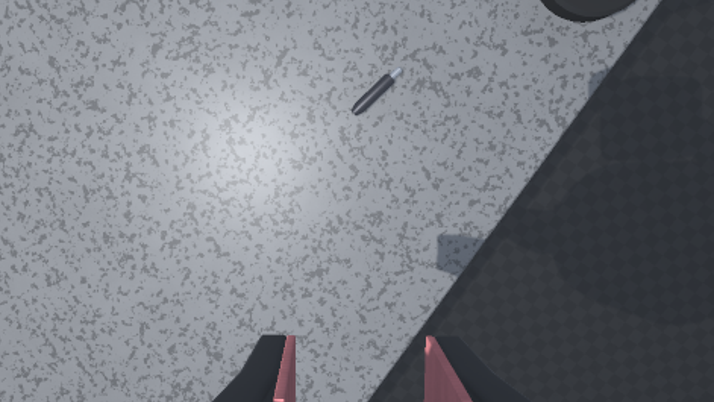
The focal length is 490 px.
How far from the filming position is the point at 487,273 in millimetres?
1135

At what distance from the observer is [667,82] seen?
3.631 feet

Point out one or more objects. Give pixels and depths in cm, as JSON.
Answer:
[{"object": "plug", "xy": [375, 91], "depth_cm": 41.1}]

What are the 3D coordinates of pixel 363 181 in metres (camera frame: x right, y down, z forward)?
(0.004, -0.017, 0.429)

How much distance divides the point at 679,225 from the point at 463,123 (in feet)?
3.109

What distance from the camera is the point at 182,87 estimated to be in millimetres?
414

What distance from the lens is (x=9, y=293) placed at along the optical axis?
16.76 inches

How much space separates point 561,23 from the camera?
1.387 feet

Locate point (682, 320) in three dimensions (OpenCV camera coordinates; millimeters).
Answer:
(726, 270, 1165)

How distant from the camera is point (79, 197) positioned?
0.420 meters

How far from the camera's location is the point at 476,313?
1.144 metres

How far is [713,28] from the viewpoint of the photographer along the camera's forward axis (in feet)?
3.605
